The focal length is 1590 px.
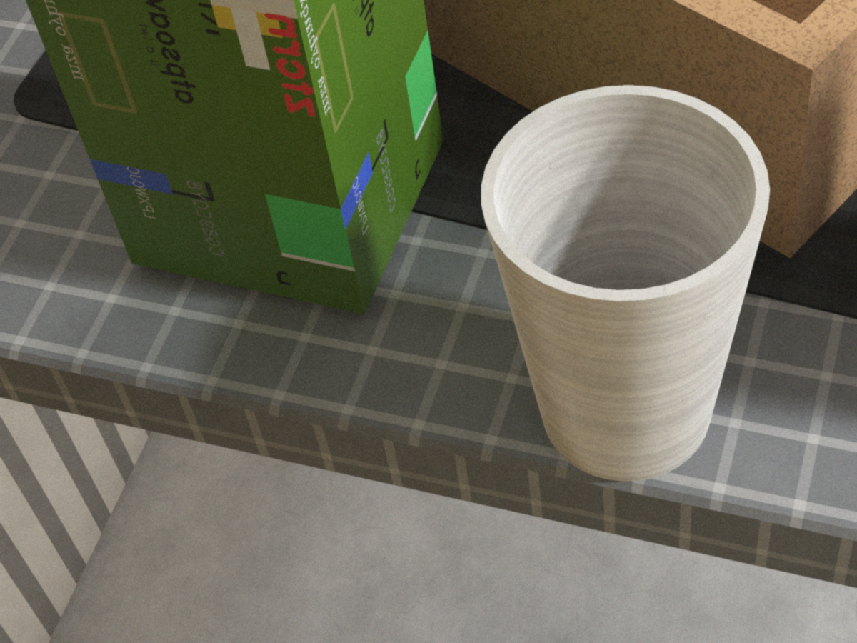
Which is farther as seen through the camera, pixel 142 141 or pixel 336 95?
pixel 142 141

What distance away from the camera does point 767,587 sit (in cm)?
127.6

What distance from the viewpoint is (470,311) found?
1.514 ft

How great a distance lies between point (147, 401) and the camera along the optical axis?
1.529 feet

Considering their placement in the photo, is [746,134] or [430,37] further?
[430,37]

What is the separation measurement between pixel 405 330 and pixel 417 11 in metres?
0.091

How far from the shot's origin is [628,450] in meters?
0.406

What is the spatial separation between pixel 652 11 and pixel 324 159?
0.099 meters

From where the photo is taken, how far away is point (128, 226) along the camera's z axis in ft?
1.532

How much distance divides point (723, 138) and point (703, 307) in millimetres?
45

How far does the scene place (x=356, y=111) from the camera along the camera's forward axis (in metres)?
0.421

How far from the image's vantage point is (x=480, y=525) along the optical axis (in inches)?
52.67

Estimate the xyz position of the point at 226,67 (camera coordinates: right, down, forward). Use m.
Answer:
(-0.050, -0.063, 0.394)

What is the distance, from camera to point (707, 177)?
38.6 cm

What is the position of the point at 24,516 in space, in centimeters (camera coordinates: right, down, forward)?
(-31.4, 15.2, 123.6)

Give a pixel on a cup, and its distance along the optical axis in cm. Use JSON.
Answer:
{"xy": [625, 228], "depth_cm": 41.3}

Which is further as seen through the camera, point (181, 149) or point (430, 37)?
point (430, 37)

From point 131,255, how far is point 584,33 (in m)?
0.150
